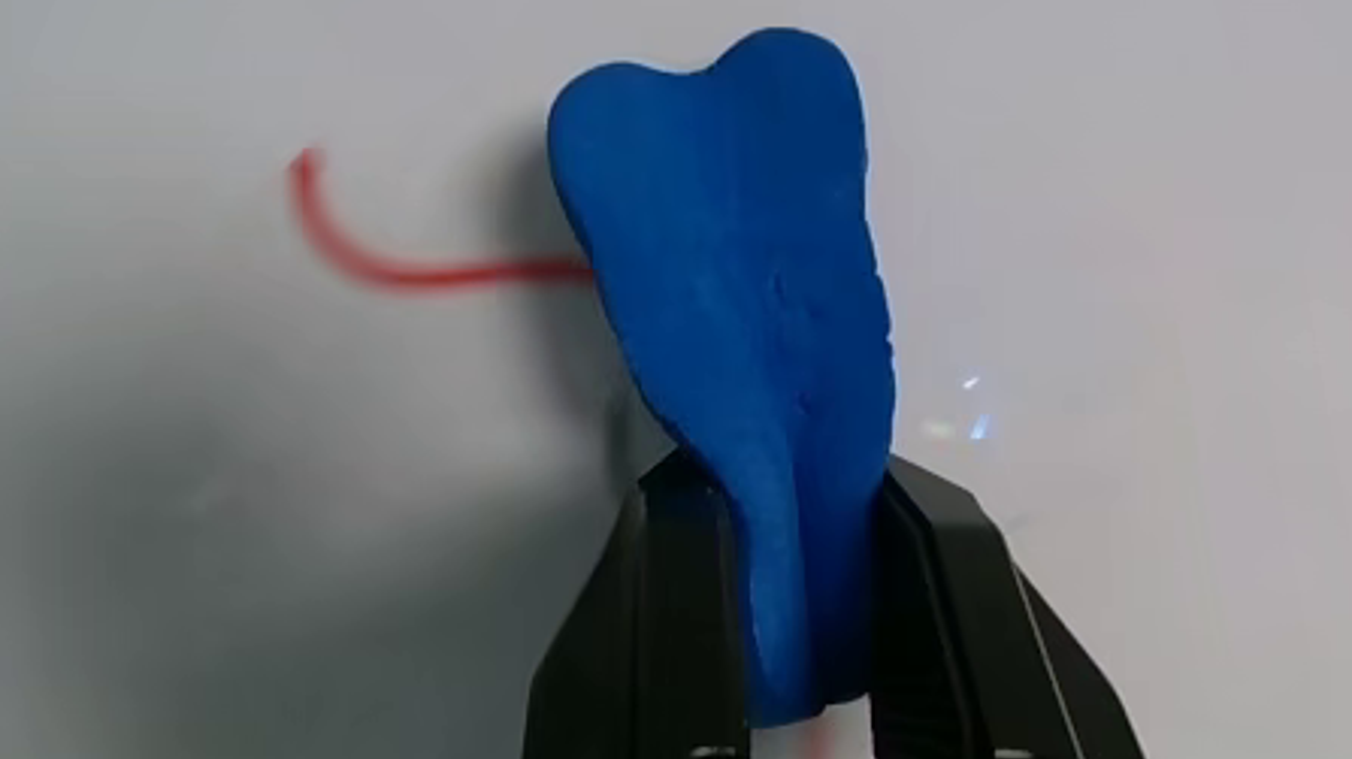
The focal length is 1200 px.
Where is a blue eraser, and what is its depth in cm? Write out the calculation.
Location: (736, 312)
Endpoints: (692, 70), (829, 703)
Span in the image = sqrt((829 - 692)**2 + (703 - 70)**2) = 648 px
True span ~ 6.5 cm
Distance = focal length * true span / span in the image = 1200 * 6.5 / 648 = 12.0 cm
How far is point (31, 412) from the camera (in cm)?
17.4
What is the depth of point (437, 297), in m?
0.16
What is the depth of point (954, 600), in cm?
9.6
